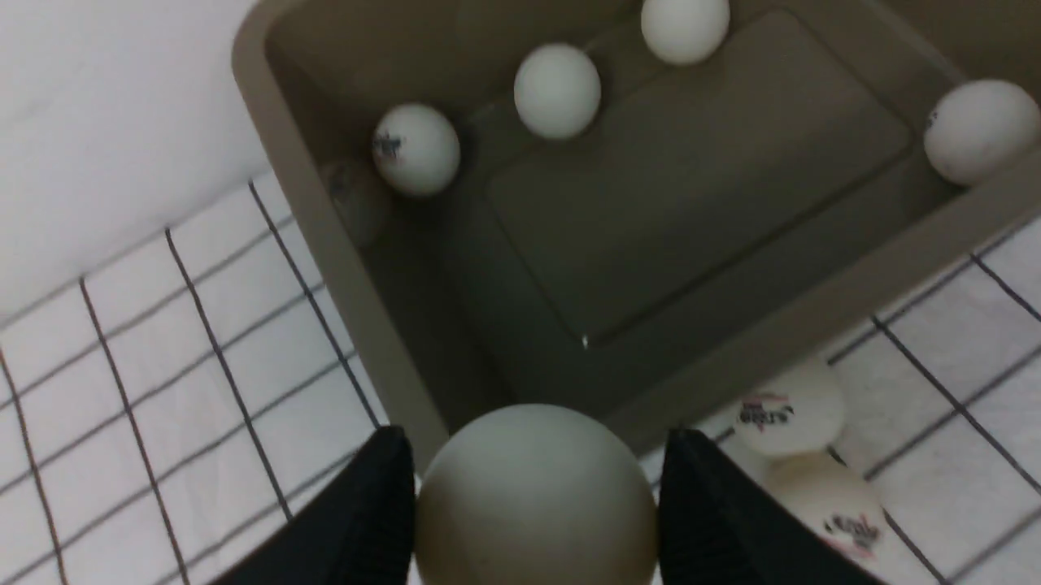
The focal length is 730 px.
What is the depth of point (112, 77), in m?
0.315
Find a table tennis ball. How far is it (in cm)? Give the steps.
Pixel: (537, 513)
Edges: (419, 494), (651, 494)
Size in the image = 651 - 419 = 232 px
Physical size ≈ 3.4 cm
Distance from the camera = focal length * physical size / size in the image = 730 * 3.4 / 232 = 10.7 cm
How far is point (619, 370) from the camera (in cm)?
29.6
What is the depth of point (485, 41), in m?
0.353
